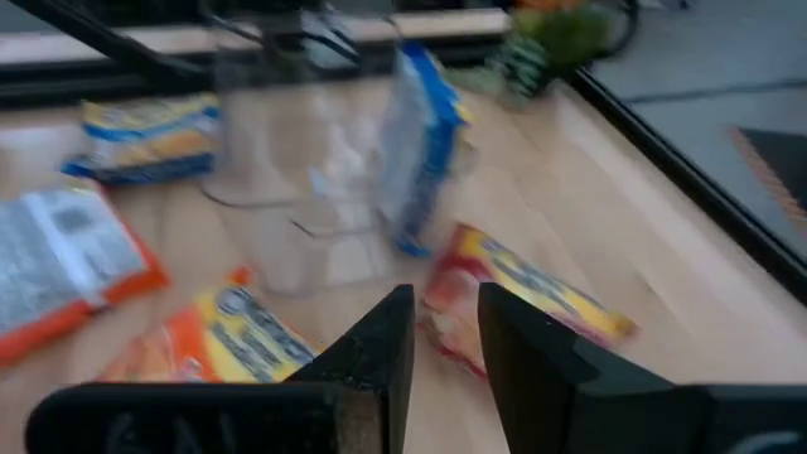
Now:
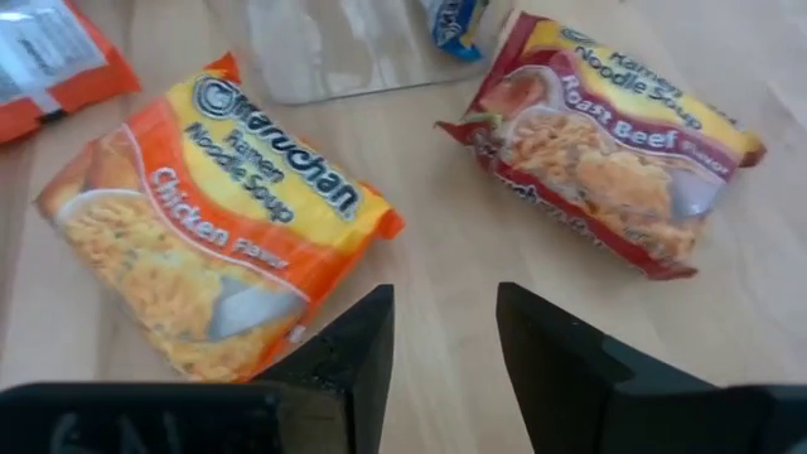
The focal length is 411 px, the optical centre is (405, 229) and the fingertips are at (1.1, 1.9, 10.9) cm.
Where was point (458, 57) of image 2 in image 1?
[412, 254]
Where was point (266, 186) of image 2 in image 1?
[269, 372]
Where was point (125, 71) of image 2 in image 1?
[159, 271]
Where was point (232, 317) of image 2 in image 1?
out of view
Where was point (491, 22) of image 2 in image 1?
[436, 227]
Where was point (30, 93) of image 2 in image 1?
[85, 295]
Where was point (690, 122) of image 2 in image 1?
[571, 312]
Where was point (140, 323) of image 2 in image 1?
out of view
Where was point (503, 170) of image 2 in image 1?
[447, 354]
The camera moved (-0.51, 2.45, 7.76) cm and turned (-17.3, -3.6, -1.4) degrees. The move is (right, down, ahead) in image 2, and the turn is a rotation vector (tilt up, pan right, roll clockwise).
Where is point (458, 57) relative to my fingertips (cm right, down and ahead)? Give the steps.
Same point in image 1: (412, 254)
Lens distortion: small
Corrected for the turn = (412, 254) rotated by (17.3, 3.6, 1.4) degrees = (440, 128)
Parallax in y = 128 - 57 = 71 px
Pixels from centre = 128 - 229 = -101 px
Depth = (focal length * move down - pixels from centre * move ahead) / parallax = (411 * 2.45 - (-101) * 7.76) / 71 = (1006.95 - (-783.76)) / 71 = 1790.71 / 71 = 25.2 cm
Right of the camera = (x - centre x) * depth / focal length = (458 - 405) * 25.2 / 411 = 3.2 cm
Down from the camera = (y - centre y) * depth / focal length = (57 - 229) * 25.2 / 411 = -10.5 cm
Offset = (right, down, depth) - fingertips = (3.2, -10.5, 25.2) - (1.1, 1.9, 10.9) = (2.1, -12.4, 14.3) cm
If I closed now, would that point be between the fingertips? no
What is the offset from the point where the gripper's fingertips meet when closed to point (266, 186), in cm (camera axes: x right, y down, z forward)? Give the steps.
Same point in image 1: (269, 372)
Lens distortion: small
Corrected for the turn = (269, 372) rotated by (17.3, 3.6, 1.4) degrees = (302, 238)
Parallax in y = 238 - 186 = 52 px
Pixels from centre = 238 - 229 = 9 px
Depth = (focal length * move down - pixels from centre * move ahead) / parallax = (411 * 2.45 - 9 * 7.76) / 52 = (1006.95 - 69.84) / 52 = 937.11 / 52 = 18.0 cm
Right of the camera = (x - centre x) * depth / focal length = (266 - 405) * 18.0 / 411 = -6.1 cm
Down from the camera = (y - centre y) * depth / focal length = (186 - 229) * 18.0 / 411 = -1.9 cm
Offset = (right, down, depth) - fingertips = (-6.1, -1.9, 18.0) - (1.1, 1.9, 10.9) = (-7.2, -3.8, 7.1) cm
If I closed now, would that point be between the fingertips? no
